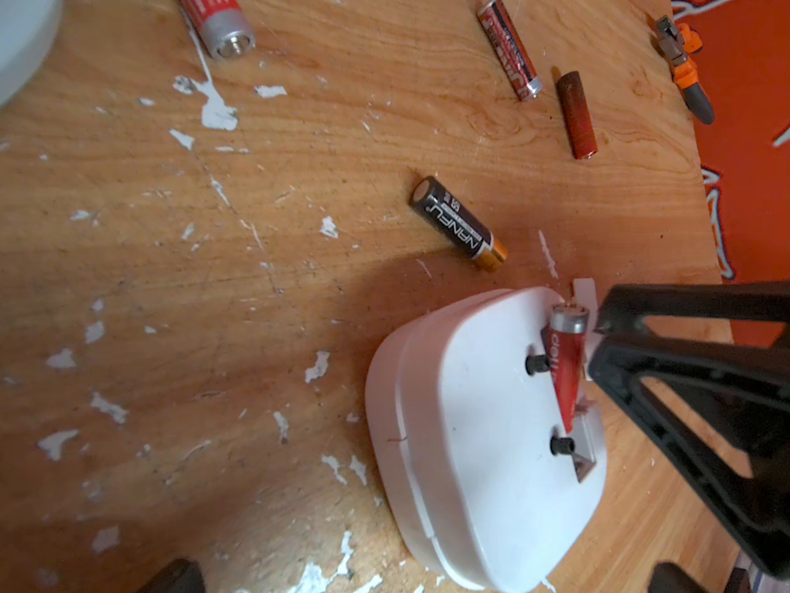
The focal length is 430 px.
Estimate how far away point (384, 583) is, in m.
0.14
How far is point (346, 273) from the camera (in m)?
0.15
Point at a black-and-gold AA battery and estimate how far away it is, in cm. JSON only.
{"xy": [434, 204], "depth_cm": 16.6}
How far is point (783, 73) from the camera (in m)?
0.49
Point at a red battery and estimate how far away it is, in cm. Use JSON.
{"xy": [569, 317], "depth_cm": 15.6}
